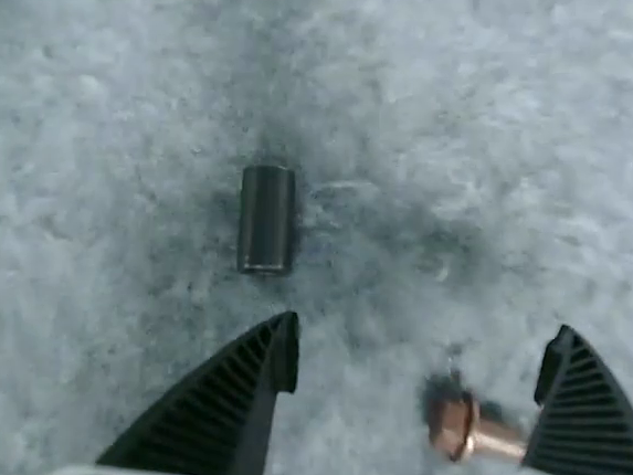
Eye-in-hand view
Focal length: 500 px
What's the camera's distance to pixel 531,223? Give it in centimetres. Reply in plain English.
Pixel 531,223 is at a depth of 16.3 cm.
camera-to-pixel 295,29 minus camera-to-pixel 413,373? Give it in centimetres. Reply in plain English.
Taking pixel 413,373 as the reference, pixel 295,29 is farther away by 3.3 cm.
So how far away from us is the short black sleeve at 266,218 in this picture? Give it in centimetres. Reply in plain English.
Along the camera's viewing axis, the short black sleeve at 266,218 is 15.7 cm out.
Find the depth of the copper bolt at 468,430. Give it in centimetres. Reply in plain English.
The copper bolt at 468,430 appears at a camera distance of 13.8 cm.
